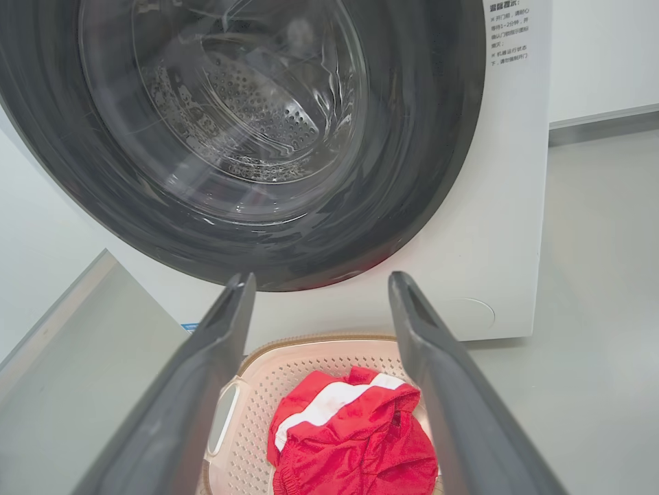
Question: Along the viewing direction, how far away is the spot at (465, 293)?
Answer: 45.5 cm from the camera.

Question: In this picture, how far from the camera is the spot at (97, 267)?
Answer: I'd say 109.0 cm.

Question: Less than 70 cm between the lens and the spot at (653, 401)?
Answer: yes

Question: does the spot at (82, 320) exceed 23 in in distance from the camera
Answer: yes

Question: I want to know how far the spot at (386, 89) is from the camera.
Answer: Maybe 31.9 cm.

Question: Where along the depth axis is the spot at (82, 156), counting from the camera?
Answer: I'd estimate 40.4 cm.

